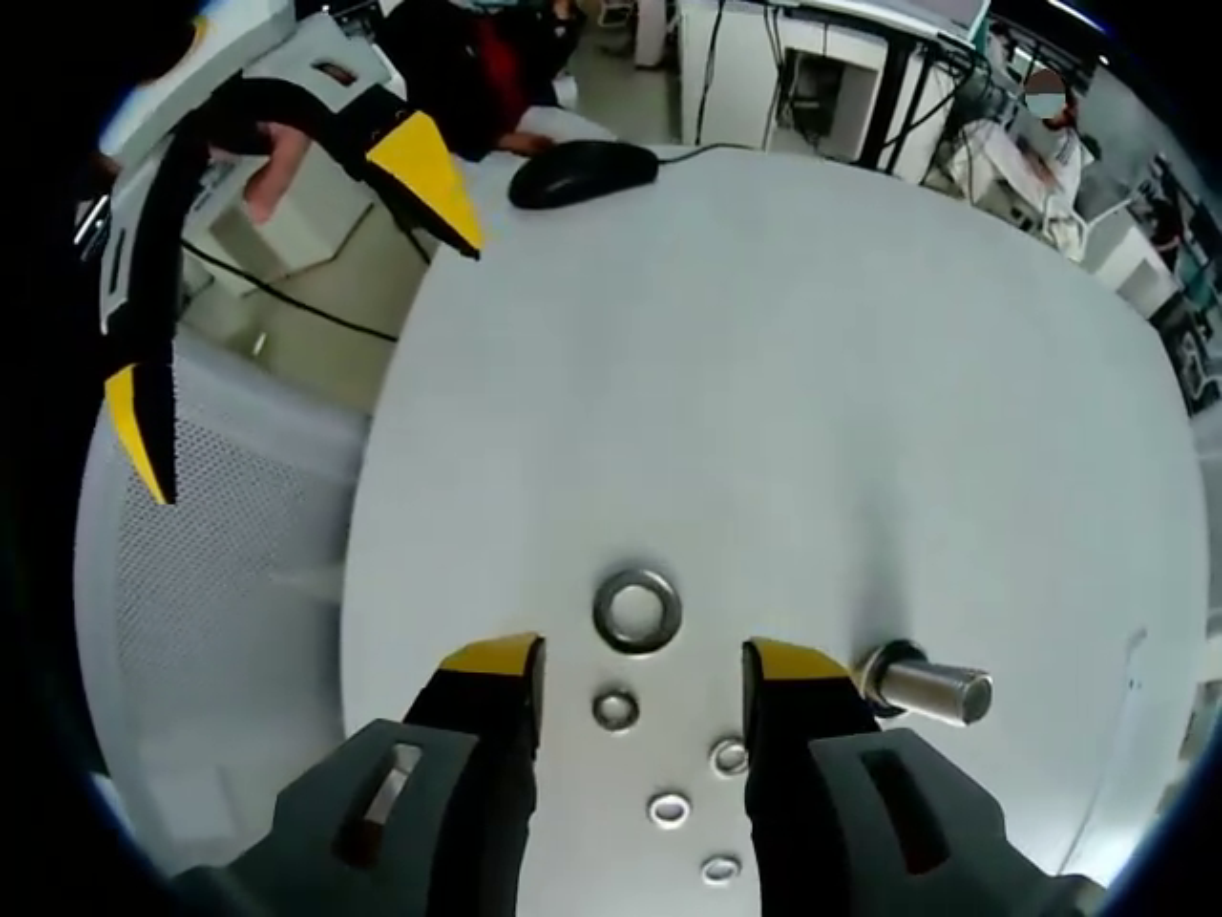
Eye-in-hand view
how far away is the washer near (621, 583) from the camera in this shot
Give it in m.

0.159

For my lab report, what is the width of the washer near (621, 583)? Give it in m.

0.034

